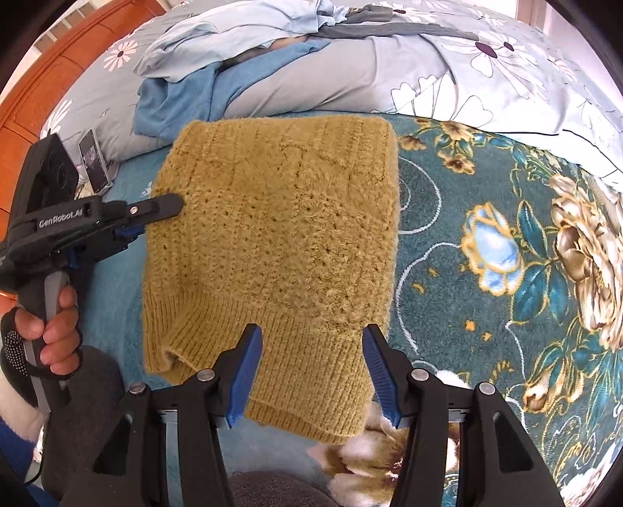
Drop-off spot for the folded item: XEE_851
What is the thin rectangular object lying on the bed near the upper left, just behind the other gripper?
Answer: A mobile phone
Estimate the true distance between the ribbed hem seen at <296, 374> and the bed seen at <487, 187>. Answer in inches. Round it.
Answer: 9 in
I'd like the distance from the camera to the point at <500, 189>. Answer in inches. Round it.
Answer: 7 in
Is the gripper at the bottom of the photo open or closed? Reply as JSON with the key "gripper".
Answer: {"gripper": "open"}
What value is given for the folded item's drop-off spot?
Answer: XEE_851
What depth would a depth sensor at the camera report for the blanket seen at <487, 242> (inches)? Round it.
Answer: 7 in
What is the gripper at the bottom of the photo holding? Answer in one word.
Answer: Nothing
